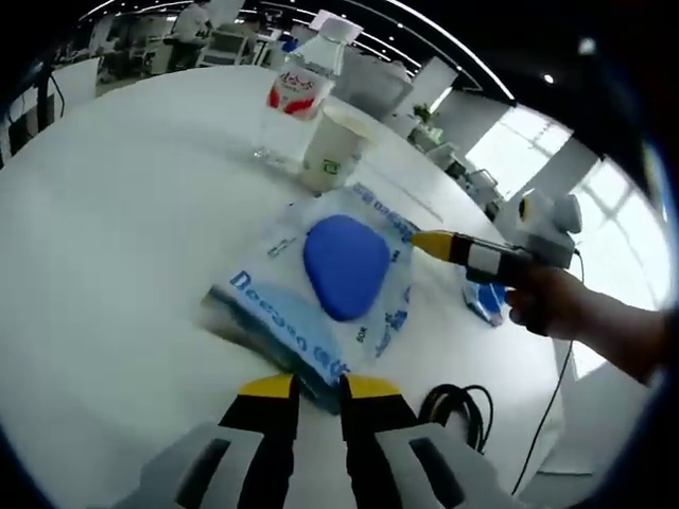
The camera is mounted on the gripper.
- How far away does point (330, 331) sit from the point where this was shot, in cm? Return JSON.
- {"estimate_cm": 14.6}
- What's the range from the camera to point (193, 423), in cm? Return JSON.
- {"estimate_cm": 8.6}
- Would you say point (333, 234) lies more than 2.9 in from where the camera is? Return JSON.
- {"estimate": true}
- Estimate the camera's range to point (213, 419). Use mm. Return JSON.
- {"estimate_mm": 94}
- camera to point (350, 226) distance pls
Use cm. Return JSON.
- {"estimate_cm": 20.1}
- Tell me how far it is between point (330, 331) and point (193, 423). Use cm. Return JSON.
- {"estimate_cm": 10.7}
